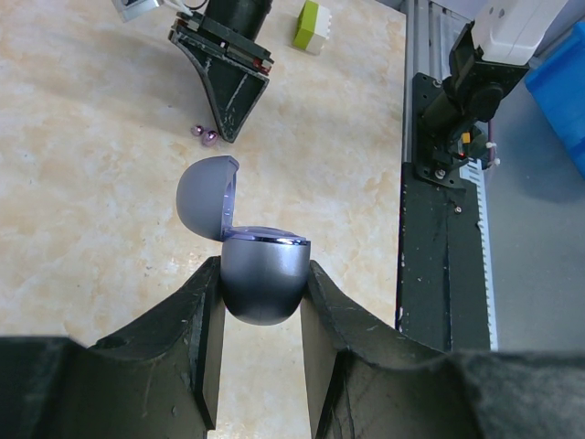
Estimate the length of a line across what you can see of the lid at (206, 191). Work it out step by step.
Actual size: about 2.4 cm
Endpoints: (201, 235), (210, 158)
Size in pixels = sqrt((210 - 201)^2 + (235 - 158)^2) = 78 px
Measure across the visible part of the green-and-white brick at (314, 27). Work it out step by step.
Actual size: about 4.4 cm
Endpoints: (298, 22), (328, 32)
Size in pixels = sqrt((328 - 298)^2 + (32 - 22)^2) = 32 px
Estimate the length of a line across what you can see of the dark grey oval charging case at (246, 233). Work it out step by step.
Actual size: about 5.3 cm
Endpoints: (207, 158), (289, 314)
Size in pixels = sqrt((289 - 207)^2 + (314 - 158)^2) = 176 px
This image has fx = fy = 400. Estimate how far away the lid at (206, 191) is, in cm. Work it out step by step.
Depth = focal length * actual size / size in pixels = 400 * 2.4 / 78 = 12.3 cm
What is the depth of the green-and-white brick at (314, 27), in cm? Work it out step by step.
Depth = focal length * actual size / size in pixels = 400 * 4.4 / 32 = 55.0 cm
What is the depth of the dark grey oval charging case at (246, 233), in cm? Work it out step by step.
Depth = focal length * actual size / size in pixels = 400 * 5.3 / 176 = 12.0 cm
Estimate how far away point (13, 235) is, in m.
0.344
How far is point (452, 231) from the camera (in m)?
0.499
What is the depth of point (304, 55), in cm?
56.0
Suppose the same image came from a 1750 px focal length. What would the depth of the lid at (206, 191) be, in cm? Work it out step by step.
Depth = focal length * actual size / size in pixels = 1750 * 2.4 / 78 = 53.8 cm
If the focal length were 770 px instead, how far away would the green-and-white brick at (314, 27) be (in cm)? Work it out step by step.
Depth = focal length * actual size / size in pixels = 770 * 4.4 / 32 = 105.9 cm
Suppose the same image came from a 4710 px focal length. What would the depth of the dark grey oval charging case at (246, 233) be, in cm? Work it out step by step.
Depth = focal length * actual size / size in pixels = 4710 * 5.3 / 176 = 141.8 cm
